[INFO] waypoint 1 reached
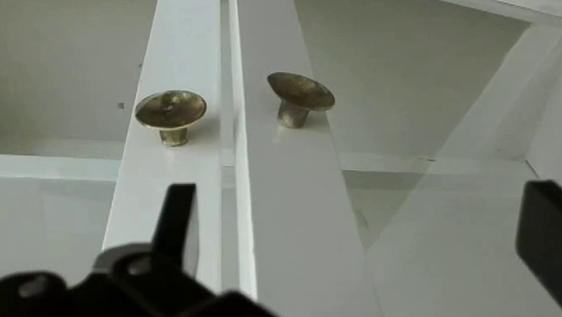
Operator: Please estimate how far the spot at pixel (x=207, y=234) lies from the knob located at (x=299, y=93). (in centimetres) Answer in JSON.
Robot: {"answer_cm": 9.8}
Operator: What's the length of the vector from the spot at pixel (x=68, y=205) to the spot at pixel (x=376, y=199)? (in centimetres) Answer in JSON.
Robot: {"answer_cm": 25.0}
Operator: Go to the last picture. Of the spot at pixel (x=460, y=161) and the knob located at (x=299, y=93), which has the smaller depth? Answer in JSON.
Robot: {"answer": "knob located at (x=299, y=93)"}
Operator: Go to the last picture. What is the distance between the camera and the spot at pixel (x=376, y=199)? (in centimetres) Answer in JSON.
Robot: {"answer_cm": 51.9}
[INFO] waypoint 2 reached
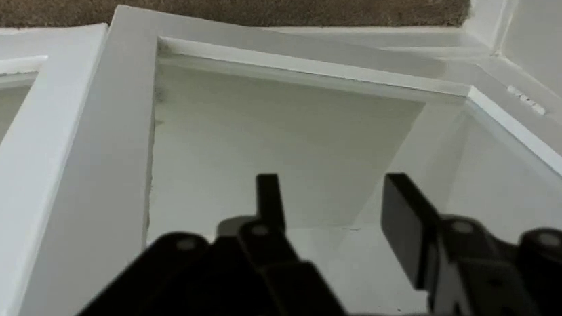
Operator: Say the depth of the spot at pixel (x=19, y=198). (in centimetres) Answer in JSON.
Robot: {"answer_cm": 30.1}
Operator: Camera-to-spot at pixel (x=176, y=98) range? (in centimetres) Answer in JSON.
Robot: {"answer_cm": 62.7}
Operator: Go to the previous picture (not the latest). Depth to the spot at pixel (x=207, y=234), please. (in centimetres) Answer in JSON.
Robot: {"answer_cm": 27.8}
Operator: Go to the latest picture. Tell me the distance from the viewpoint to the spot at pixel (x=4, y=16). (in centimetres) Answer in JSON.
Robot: {"answer_cm": 63.3}
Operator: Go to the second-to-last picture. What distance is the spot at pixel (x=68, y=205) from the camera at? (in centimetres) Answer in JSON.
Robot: {"answer_cm": 45.7}
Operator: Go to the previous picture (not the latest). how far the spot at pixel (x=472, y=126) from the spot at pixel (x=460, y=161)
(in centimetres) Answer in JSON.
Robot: {"answer_cm": 6.5}
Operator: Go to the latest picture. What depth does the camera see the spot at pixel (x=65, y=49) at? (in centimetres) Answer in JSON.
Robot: {"answer_cm": 51.3}
